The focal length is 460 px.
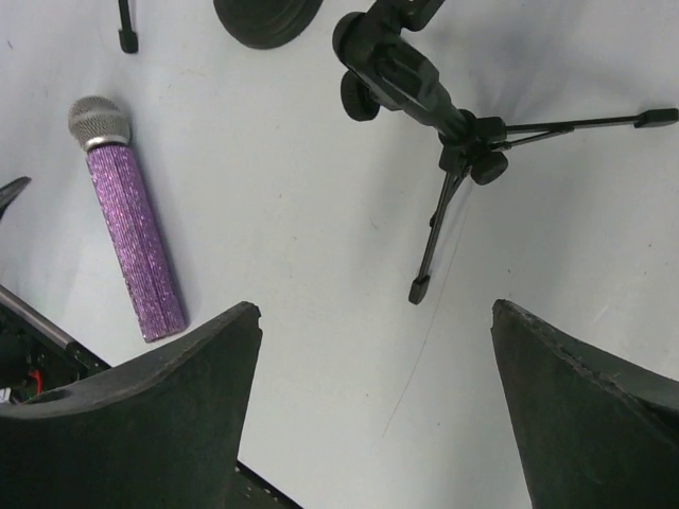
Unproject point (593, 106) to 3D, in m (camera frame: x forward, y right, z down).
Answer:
(0.276, 0.161, -0.094)

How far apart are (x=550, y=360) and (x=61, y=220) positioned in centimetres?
56.2

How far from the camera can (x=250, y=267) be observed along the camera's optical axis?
406 mm

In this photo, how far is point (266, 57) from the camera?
15.49 inches

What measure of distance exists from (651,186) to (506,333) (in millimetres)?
204

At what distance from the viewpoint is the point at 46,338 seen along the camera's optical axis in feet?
1.76

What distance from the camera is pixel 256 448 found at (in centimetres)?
40.7

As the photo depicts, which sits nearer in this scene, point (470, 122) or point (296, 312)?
point (470, 122)

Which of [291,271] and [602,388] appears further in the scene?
[291,271]

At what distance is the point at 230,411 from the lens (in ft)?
0.39

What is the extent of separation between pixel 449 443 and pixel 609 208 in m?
0.20

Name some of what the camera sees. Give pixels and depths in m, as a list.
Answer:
- tripod stand [459,143]: 0.244 m

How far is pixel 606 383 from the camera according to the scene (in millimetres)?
76

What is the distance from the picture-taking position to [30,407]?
65mm

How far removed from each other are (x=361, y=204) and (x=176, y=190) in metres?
0.20

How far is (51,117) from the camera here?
533 mm

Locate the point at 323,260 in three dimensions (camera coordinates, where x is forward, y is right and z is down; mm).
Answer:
(372, -12, 5)

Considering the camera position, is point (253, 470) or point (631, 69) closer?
point (631, 69)
